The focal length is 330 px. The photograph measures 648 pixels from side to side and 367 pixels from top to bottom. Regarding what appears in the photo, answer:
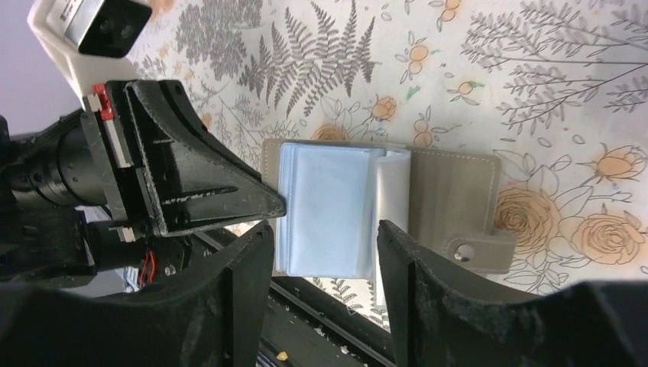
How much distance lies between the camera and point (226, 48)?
351 mm

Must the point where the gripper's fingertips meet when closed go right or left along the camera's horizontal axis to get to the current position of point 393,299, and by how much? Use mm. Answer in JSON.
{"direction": "right", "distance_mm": 24}

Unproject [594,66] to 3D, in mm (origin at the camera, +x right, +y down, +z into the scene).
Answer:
(142, -64, 173)

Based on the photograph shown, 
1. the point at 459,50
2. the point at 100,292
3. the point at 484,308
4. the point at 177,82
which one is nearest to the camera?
the point at 484,308

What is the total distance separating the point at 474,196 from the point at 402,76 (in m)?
0.101

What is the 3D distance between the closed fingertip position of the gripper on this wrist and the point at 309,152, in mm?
78

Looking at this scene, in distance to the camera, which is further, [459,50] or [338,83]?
[338,83]

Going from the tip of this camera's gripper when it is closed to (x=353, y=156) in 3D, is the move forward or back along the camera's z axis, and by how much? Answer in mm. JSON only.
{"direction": "forward", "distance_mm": 66}

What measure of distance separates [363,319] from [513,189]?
14.6cm

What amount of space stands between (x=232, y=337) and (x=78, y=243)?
345 millimetres

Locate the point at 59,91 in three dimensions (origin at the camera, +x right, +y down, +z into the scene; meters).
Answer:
(-0.460, -0.165, 0.563)

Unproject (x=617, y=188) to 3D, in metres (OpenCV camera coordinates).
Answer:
(0.149, 0.001, 0.168)

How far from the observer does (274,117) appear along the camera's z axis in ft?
1.013

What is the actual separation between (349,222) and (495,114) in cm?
11.4

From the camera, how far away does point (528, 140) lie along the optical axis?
0.191 m

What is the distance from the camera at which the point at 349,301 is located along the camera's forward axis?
0.260 metres

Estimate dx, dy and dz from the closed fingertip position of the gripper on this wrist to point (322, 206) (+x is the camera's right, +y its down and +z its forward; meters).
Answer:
(-0.002, -0.005, 0.073)

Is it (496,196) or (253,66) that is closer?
(496,196)

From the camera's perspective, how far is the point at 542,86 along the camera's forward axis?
187mm

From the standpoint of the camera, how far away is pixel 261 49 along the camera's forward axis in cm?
31.9

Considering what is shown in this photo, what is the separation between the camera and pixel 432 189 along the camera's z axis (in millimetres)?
203

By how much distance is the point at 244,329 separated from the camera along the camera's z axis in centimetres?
9.9

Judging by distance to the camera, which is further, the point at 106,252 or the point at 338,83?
the point at 106,252

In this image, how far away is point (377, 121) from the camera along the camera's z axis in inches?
9.73

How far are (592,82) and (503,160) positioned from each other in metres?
0.058

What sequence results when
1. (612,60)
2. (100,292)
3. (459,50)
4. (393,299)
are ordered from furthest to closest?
(100,292), (459,50), (612,60), (393,299)

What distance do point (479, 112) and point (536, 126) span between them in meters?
0.033
